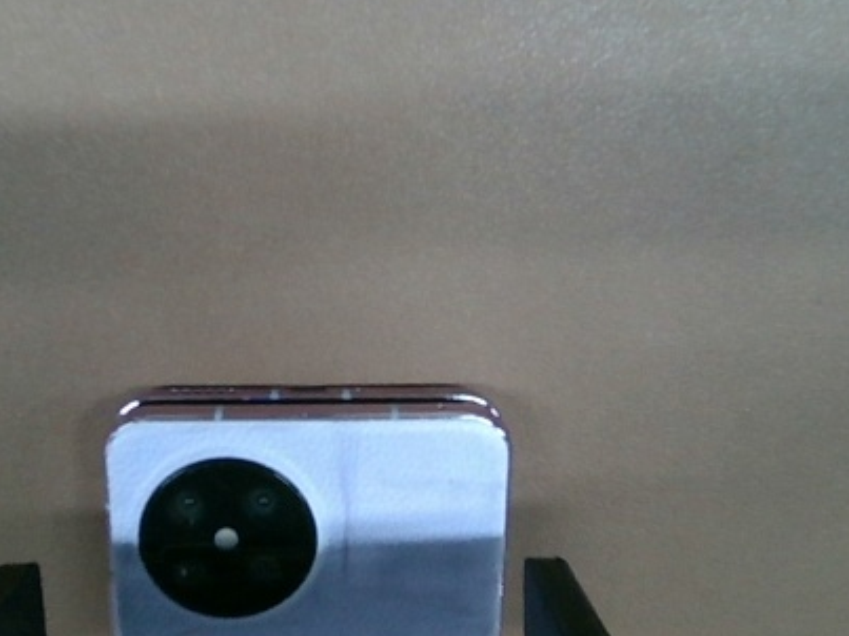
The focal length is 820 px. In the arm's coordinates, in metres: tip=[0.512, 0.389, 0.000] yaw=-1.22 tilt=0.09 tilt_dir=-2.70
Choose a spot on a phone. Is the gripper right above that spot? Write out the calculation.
Phone: at (308, 592)
Spot straight below the gripper: (284, 573)
Offset right in the image ≈ 0.005 m
Offset up in the image ≈ 0.006 m (measured parallel to the ground, though from here the point appears below the landing spot)
Image right, in the arm's axes = (cos(yaw), sin(yaw)) = (cos(-1.22), sin(-1.22)) = (0.344, -0.939)
Image up, in the arm's axes = (-sin(yaw), cos(yaw)) = (0.939, 0.344)
Move = offset right · image right + offset up · image up = 0.005 · (0.344, -0.939) + 0.006 · (0.939, 0.344) = (0.007, -0.003) m
Goal = tip + move = (0.512, 0.389) + (0.007, -0.003) = (0.519, 0.386) m
Length of the move = √(0.007² + (-0.003)²) = 0.008 m
Lined up (within 0.02 m)? 0.008 < 0.02, so yes
